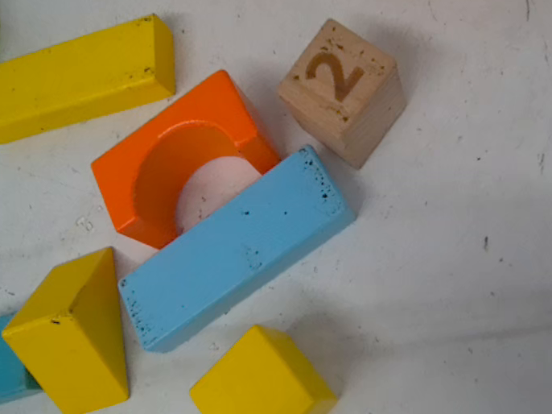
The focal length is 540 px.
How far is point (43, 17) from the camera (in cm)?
26.1
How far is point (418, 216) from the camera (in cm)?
19.1
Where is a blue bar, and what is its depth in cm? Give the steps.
Location: (234, 251)
Edge pixels: (133, 324), (332, 180)
Size in pixels = √((332 - 133)² + (324 - 180)²) = 246 px
Real size ≈ 8.6 cm
Depth = focal length × real size / size in pixels = 540 × 8.6 / 246 = 18.9 cm
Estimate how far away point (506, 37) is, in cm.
19.7
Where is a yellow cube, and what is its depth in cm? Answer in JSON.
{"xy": [261, 399], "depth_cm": 16.2}
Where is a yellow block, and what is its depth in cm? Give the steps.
Location: (100, 73)
Edge pixels: (61, 44), (84, 120)
Size in pixels = √((84 - 61)² + (120 - 44)²) = 79 px
Real size ≈ 3.3 cm
Depth = focal length × real size / size in pixels = 540 × 3.3 / 79 = 22.6 cm
